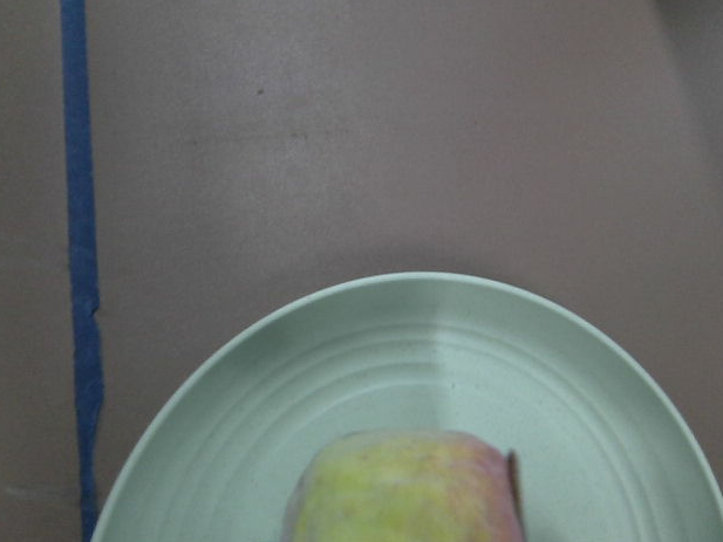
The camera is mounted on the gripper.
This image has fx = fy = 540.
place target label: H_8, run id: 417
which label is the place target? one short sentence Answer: The place target label is H_8.
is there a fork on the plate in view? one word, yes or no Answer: No
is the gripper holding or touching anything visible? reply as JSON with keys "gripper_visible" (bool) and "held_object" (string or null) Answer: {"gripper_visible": false, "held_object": null}
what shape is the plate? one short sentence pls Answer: The plate is round.
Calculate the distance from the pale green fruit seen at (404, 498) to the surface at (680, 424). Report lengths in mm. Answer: 132
